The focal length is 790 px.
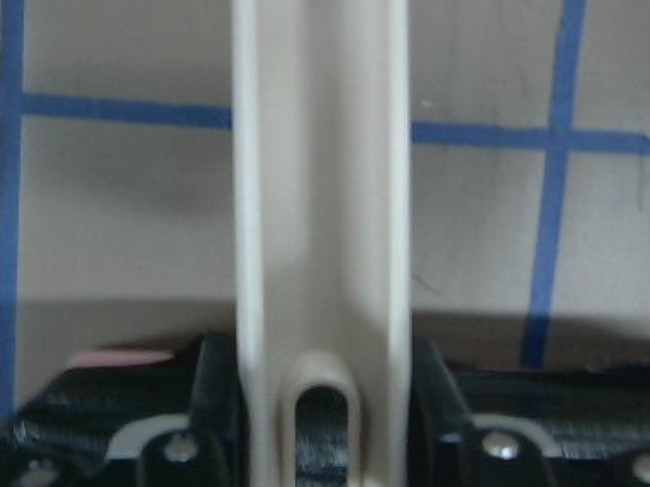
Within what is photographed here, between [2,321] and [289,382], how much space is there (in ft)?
0.801

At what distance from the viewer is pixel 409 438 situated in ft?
0.484

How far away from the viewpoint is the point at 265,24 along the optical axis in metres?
0.145

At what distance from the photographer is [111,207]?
34.1cm

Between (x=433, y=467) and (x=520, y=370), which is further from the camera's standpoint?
(x=520, y=370)

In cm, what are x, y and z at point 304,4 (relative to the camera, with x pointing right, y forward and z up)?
(-0.4, 14.8, 4.5)

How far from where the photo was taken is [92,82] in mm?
328

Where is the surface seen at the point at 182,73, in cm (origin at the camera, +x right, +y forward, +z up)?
(-6.1, 33.0, 7.2)

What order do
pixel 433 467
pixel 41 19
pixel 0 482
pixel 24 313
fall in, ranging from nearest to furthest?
pixel 0 482
pixel 433 467
pixel 41 19
pixel 24 313

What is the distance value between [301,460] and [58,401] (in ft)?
0.437

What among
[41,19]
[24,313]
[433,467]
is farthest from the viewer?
[24,313]

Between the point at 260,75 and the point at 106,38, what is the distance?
0.673ft

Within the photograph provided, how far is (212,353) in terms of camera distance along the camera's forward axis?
14.6 cm

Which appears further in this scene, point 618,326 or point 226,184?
point 618,326

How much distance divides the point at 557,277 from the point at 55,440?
226 mm

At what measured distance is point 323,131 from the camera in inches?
5.84

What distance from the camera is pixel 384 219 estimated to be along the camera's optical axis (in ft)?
0.462

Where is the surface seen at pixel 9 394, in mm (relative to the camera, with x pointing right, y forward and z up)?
(-143, 356, -69)

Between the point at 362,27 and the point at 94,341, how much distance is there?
0.250m

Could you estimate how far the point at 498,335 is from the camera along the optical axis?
36.6cm

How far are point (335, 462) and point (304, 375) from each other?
1.6 centimetres

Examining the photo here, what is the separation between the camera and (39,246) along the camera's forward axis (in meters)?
0.342

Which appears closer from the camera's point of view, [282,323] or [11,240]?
[282,323]
